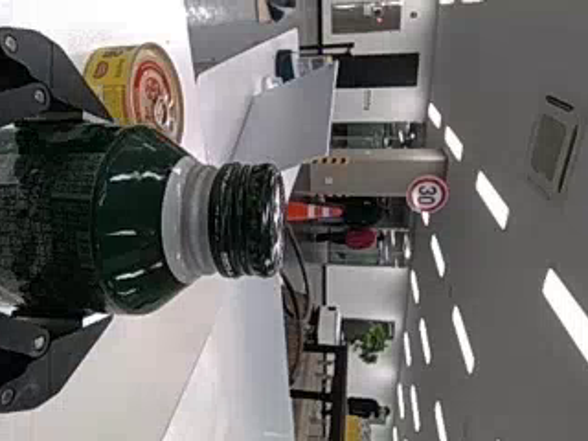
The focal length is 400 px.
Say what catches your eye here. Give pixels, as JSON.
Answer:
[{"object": "dark bottle", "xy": [131, 221]}]

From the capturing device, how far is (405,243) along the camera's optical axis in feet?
40.008

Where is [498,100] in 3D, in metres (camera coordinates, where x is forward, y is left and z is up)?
(5.258, -2.682, 1.581)

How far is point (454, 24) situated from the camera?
7.891 meters

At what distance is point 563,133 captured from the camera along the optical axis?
3.536 meters

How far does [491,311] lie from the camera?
17.400ft

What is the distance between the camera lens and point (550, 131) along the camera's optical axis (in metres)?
3.752

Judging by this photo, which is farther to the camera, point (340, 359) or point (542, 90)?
point (542, 90)

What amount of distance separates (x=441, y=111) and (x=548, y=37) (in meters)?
5.122

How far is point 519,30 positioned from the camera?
15.274 feet

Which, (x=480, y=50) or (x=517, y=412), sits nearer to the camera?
(x=517, y=412)

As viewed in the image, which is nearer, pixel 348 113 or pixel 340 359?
pixel 340 359

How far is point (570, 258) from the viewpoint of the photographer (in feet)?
11.151

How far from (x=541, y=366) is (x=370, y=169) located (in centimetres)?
526.3

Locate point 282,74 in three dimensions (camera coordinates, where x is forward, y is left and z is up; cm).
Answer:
(132.0, 4.0, 48.7)

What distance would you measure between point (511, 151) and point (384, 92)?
6658mm

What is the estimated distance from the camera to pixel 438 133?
30.078 ft

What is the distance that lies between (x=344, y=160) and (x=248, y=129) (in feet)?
25.297
